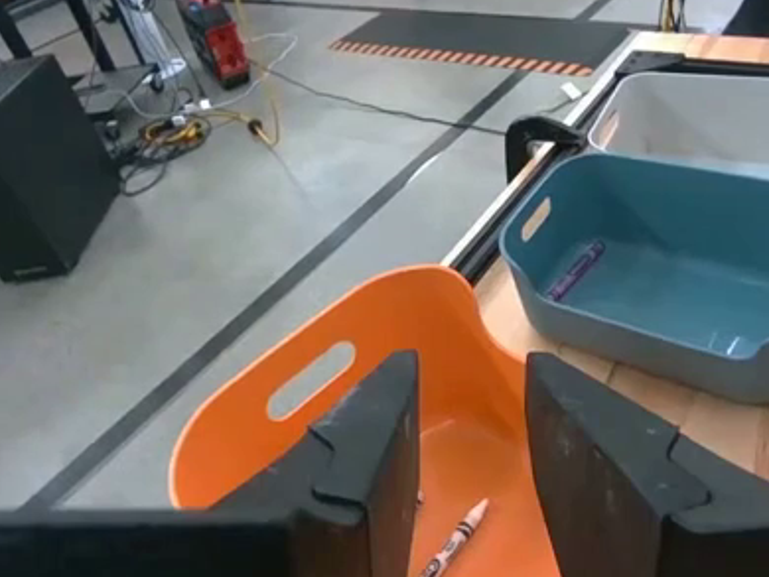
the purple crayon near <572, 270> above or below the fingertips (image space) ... above
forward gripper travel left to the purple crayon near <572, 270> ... 37.4cm
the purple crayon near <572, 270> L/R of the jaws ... right
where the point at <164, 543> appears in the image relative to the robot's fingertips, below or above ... below
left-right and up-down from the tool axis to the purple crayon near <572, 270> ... 11.2cm right, then 11.8cm down
